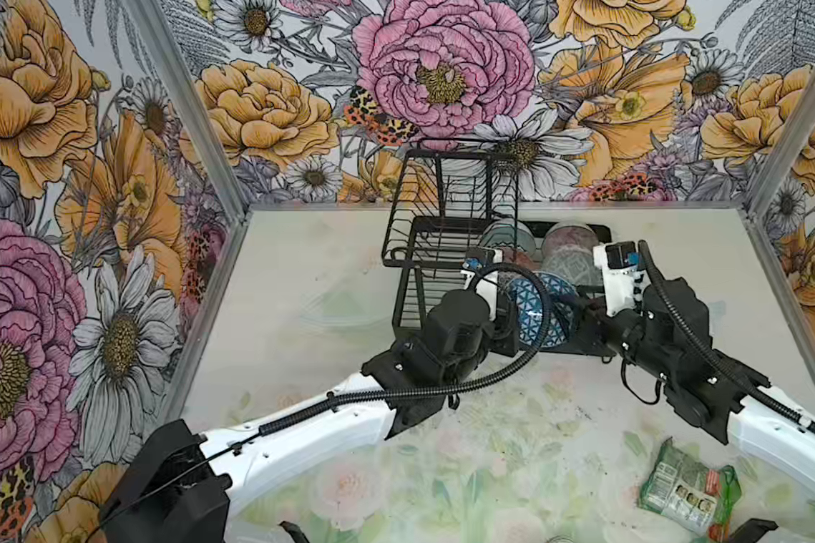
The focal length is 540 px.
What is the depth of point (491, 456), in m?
0.883
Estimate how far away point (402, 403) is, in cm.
56.0
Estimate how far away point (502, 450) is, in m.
0.884
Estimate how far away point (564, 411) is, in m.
0.930
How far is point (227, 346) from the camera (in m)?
1.008
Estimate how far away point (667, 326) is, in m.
0.598
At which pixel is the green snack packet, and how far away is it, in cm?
(699, 497), 80.5 cm
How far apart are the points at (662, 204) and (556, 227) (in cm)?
36.1
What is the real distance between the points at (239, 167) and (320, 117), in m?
0.241
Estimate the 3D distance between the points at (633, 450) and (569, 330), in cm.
30.1
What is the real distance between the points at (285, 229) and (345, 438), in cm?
77.2
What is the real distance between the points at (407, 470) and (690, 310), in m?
0.523
